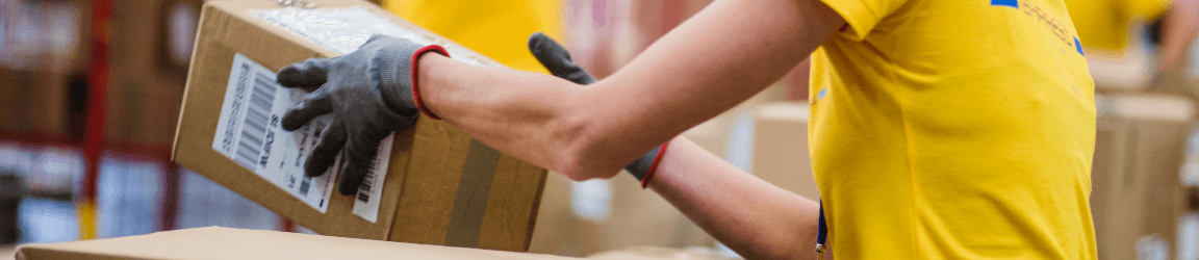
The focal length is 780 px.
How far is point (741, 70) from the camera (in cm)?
61.5
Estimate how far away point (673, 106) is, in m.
0.631
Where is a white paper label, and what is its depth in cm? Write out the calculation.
Location: (279, 144)
Edge pixels: (227, 94), (376, 213)
Apparent size = sqrt((376 - 227)^2 + (213 - 94)^2) = 191 px
Actual size: about 21.4 cm
Distance from the camera = focal length * actual size / apparent size = 780 * 21.4 / 191 = 87.4 cm
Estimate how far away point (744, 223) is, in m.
0.918
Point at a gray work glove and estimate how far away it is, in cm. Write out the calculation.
Location: (355, 103)
Edge pixels: (306, 173), (402, 39)
Apparent size = sqrt((402 - 306)^2 + (173 - 39)^2) = 165 px
Actual size: about 17.2 cm
Distance from the camera = focal length * actual size / apparent size = 780 * 17.2 / 165 = 81.3 cm
